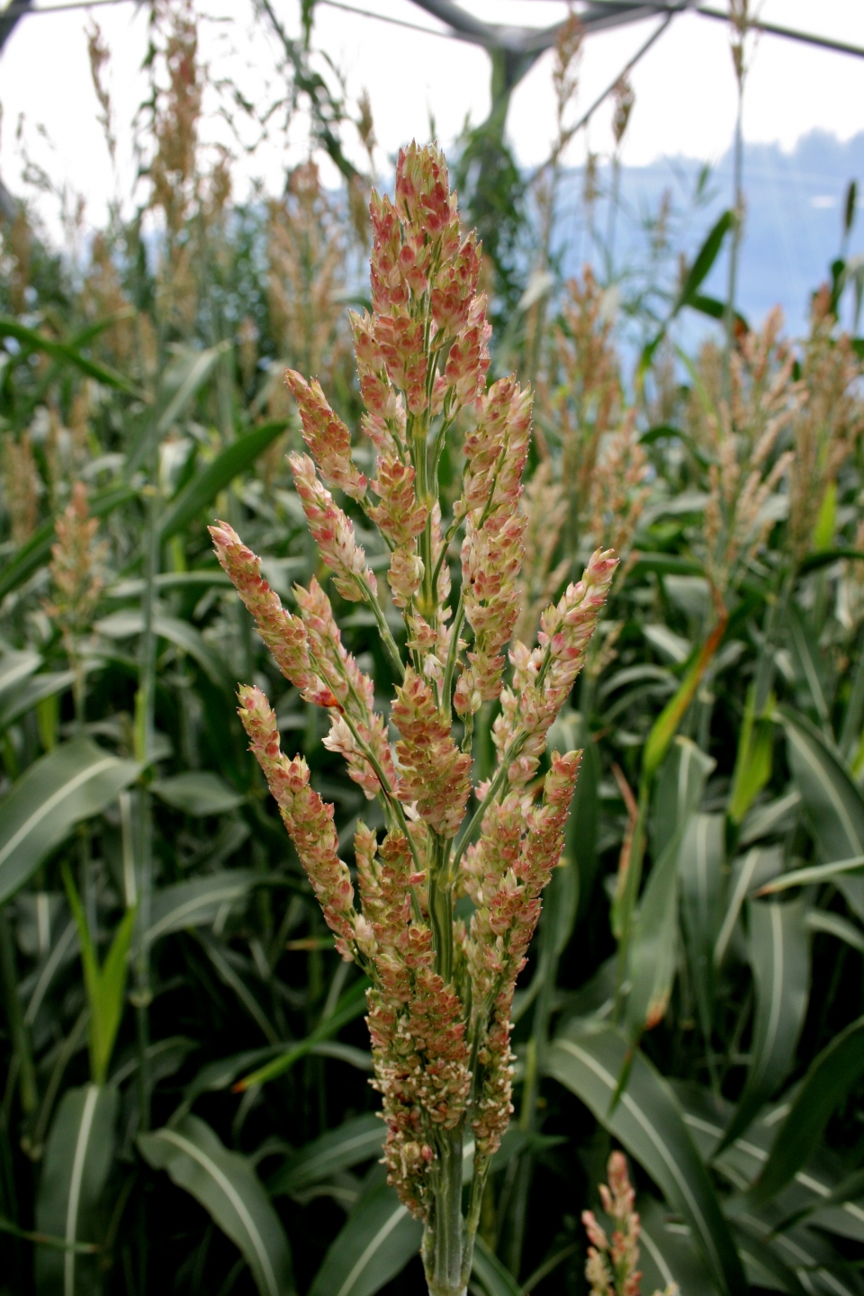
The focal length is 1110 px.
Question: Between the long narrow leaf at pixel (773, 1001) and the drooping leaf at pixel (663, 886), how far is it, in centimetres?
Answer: About 15.6cm, straight-line.

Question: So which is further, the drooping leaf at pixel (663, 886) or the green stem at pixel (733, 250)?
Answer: The more distant is the green stem.

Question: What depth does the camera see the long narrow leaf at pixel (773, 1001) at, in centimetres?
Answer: About 71.5cm.

